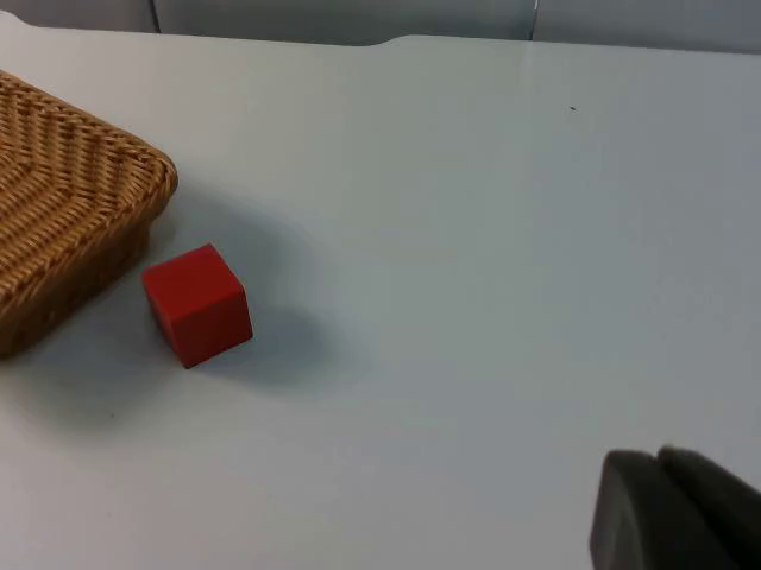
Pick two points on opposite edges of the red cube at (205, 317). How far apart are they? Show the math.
Physical size ≈ 6.8 cm
Endpoints: (176, 257), (222, 352)
Apparent size = sqrt((222 - 176)^2 + (352 - 257)^2) = 106 px
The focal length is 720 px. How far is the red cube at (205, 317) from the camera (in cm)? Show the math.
Depth = focal length * physical size / apparent size = 720 * 6.8 / 106 = 46.2 cm
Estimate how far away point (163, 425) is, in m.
0.442
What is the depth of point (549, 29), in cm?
76.1
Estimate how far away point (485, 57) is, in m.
0.724
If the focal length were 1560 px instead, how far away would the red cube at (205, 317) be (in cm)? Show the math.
Depth = focal length * physical size / apparent size = 1560 * 6.8 / 106 = 100.1 cm
